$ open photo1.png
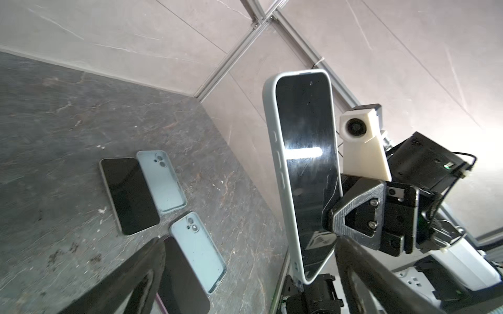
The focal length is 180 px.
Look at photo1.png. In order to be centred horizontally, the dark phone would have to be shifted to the right.
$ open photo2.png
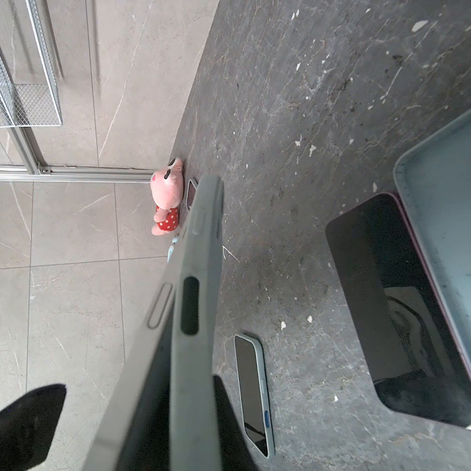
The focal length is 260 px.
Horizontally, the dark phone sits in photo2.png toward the right.
